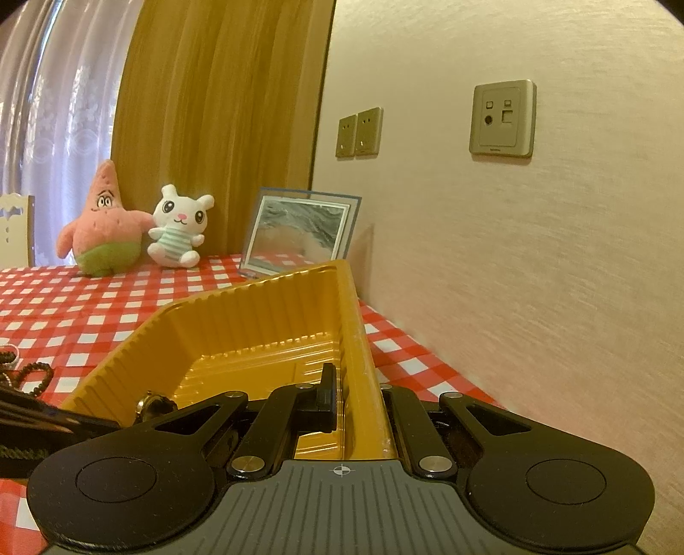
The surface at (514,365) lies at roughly 0.279 metres from the camera.
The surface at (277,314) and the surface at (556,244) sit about 0.263 metres from each other.
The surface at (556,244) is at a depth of 0.232 metres.
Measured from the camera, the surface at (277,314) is 0.292 metres away.
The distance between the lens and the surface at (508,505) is 0.040 metres.
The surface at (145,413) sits 0.177 metres from the camera.
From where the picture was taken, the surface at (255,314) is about 0.291 metres away.
